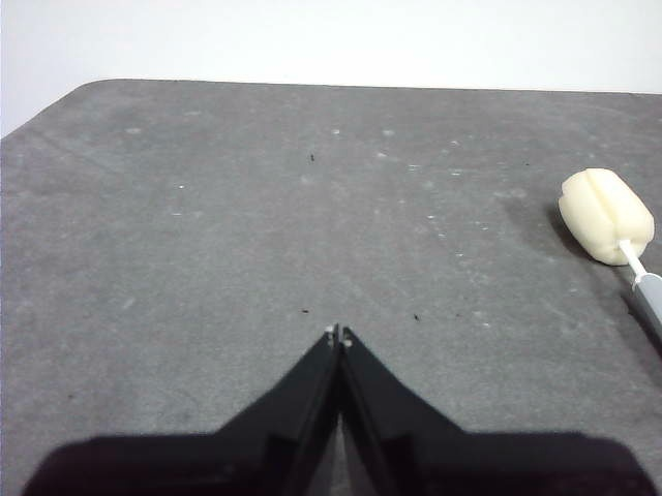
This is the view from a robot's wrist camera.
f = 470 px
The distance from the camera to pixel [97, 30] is 67.6 centimeters.
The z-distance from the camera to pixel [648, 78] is 72.7 centimeters.
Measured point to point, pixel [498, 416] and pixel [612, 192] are 21.5 centimeters apart.
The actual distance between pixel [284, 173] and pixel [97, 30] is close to 42.6 centimeters.
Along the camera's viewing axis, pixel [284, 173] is 47.4 centimeters out.
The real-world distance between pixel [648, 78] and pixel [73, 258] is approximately 81.8 centimeters.
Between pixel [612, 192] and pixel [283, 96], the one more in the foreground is pixel [612, 192].
